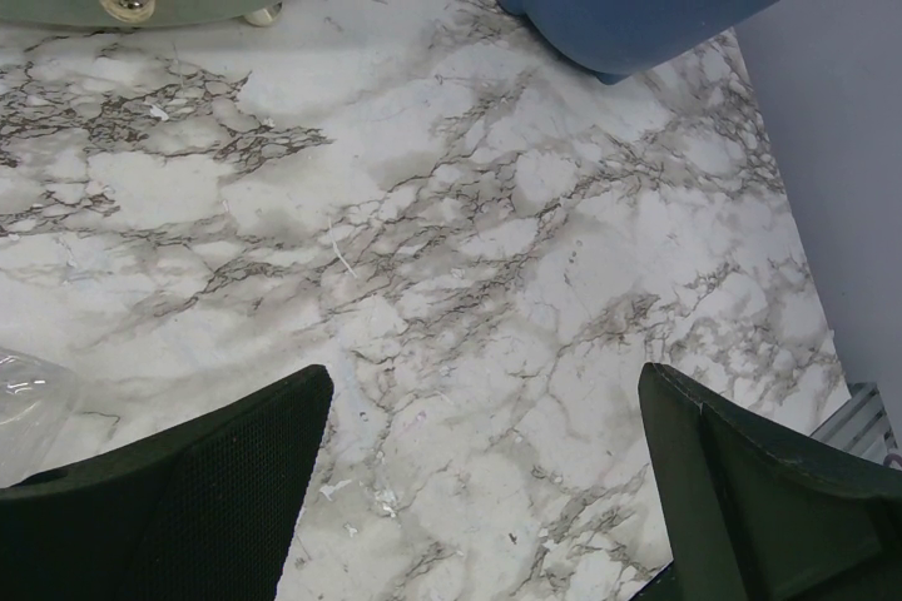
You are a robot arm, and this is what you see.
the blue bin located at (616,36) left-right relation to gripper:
Right
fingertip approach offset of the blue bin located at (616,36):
34.6 centimetres
